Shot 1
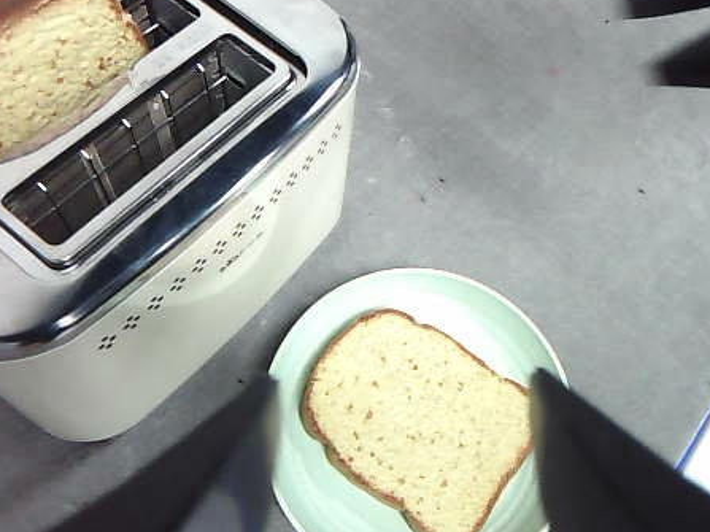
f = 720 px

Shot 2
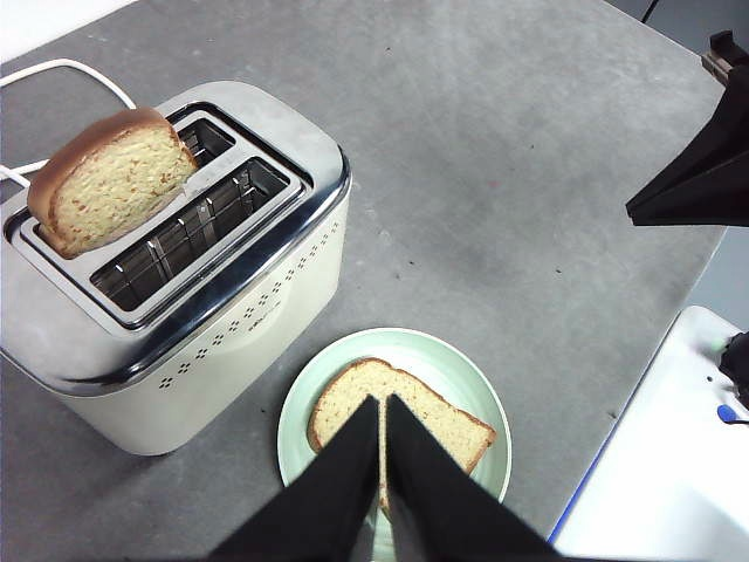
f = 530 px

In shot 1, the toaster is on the left.
